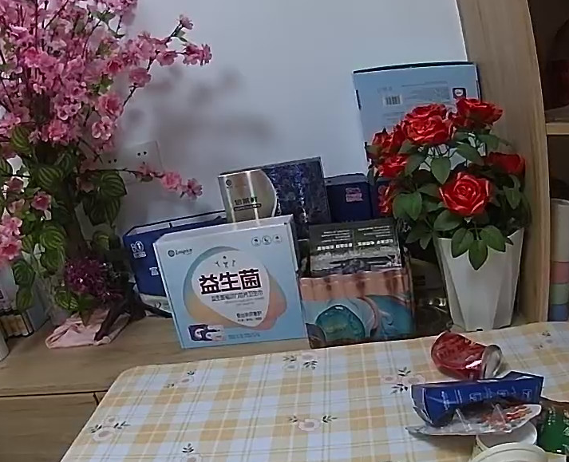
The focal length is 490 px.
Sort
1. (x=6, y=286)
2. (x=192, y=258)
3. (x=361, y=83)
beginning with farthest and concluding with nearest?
(x=6, y=286) > (x=361, y=83) > (x=192, y=258)

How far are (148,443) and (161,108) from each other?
82.0 cm

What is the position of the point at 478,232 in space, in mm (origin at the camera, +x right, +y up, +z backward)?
(311, 8, -752)

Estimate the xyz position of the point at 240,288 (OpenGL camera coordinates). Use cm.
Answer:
(-8.5, -11.1, -95.0)

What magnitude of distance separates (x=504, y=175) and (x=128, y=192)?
2.943 feet

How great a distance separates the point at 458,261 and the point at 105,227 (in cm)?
85.8

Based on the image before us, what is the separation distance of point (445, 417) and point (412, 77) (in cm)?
74.0

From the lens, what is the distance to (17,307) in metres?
1.225

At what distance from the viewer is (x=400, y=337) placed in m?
0.848

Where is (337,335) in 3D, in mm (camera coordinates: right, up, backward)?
(97, -186, -870)

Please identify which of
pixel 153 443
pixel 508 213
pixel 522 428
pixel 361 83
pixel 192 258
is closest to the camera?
pixel 522 428

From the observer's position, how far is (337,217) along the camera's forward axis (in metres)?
1.077

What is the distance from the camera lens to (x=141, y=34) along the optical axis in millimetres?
1070

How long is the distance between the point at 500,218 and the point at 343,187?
36.7cm

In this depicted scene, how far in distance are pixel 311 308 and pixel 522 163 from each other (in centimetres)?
46.4

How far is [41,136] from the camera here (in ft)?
3.155

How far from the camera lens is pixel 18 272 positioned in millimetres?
1127

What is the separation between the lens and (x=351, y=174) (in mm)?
1150

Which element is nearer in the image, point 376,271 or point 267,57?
point 376,271

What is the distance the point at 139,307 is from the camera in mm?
1215

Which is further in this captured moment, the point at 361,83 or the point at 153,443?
the point at 361,83

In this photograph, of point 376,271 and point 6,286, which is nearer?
point 376,271

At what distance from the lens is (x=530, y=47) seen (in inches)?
27.17
